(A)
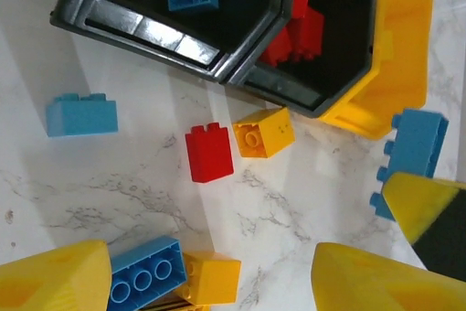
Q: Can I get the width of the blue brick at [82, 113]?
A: ~0.021 metres
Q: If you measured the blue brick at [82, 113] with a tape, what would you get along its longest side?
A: ~0.042 metres
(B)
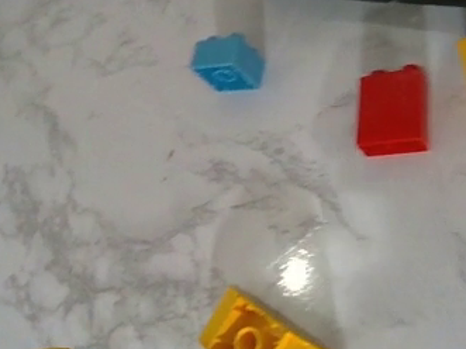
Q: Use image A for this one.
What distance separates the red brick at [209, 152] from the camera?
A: ~0.274 metres
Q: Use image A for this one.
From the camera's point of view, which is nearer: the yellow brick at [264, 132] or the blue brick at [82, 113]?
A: the blue brick
